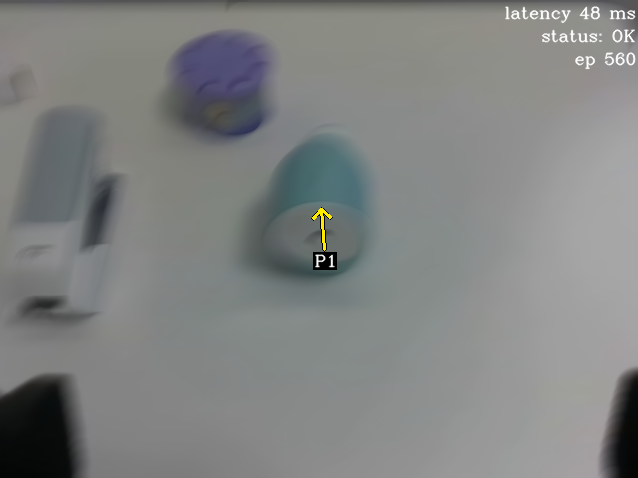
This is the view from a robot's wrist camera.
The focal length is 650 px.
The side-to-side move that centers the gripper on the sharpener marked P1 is 0.3 centimetres to the left.
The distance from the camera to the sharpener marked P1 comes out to 38.9 centimetres.
